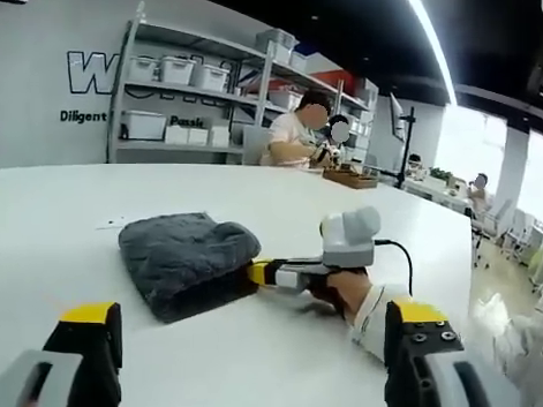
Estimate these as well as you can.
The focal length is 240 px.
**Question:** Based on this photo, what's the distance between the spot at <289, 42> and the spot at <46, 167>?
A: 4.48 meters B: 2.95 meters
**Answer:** B

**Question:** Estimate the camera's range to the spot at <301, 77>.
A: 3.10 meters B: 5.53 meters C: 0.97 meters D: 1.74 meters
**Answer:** A

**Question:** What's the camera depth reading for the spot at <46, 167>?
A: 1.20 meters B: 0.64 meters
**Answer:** B

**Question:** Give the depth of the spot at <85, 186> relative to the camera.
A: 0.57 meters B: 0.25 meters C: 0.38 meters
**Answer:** A

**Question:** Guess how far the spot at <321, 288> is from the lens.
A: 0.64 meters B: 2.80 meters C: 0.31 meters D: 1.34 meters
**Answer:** C

